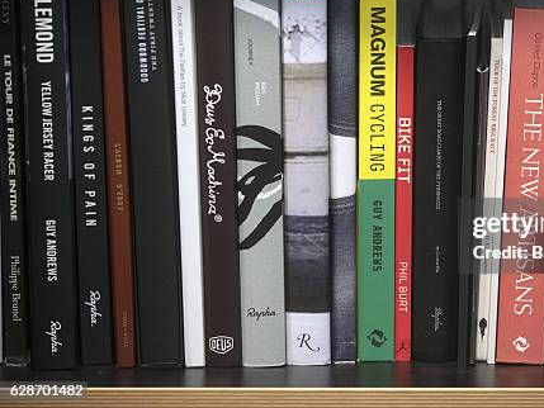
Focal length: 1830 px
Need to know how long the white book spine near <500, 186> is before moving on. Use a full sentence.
Physically, the white book spine near <500, 186> is about 0.23m in length.
